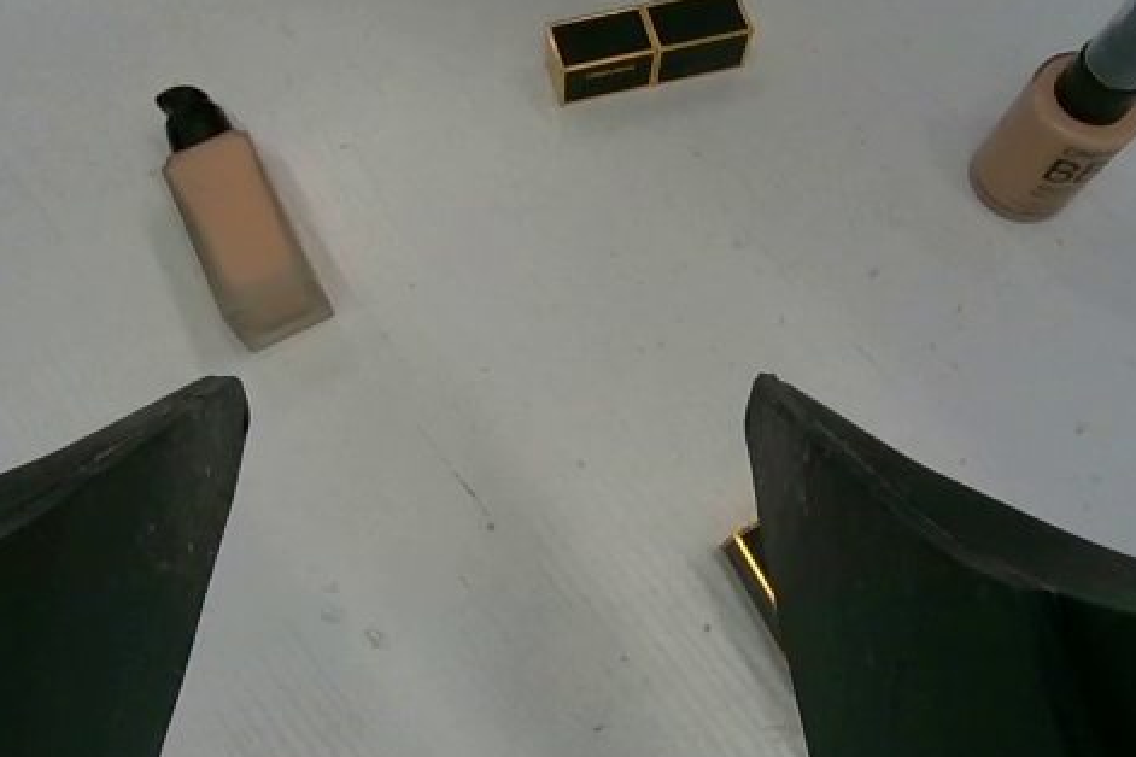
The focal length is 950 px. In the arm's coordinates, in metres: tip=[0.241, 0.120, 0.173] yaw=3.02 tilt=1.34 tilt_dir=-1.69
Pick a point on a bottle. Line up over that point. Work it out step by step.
Bottle: pixel (1081, 109)
Spot straight below the gripper: (514, 579)
Gap right in the picture ≈ 0.174 m
Gap up in the picture ≈ 0.132 m
Picture right, in the arm's axes = (cos(yaw), sin(yaw)) = (cos(3.02), sin(3.02)) = (-0.993, 0.121)
Picture up, in the arm's axes = (-sin(yaw), cos(yaw)) = (-0.121, -0.993)
Move = gap right · picture right + gap up · picture up = 0.174 · (-0.993, 0.121) + 0.132 · (-0.121, -0.993) = (-0.189, -0.110) m
New position = tip + move = (0.241, 0.120) + (-0.189, -0.110) = (0.052, 0.010) m
Distance to move = √((-0.189)² + (-0.110)²) = 0.219 m
Lined up before moving (within 0.02 m)? 0.219 ≥ 0.02, so no
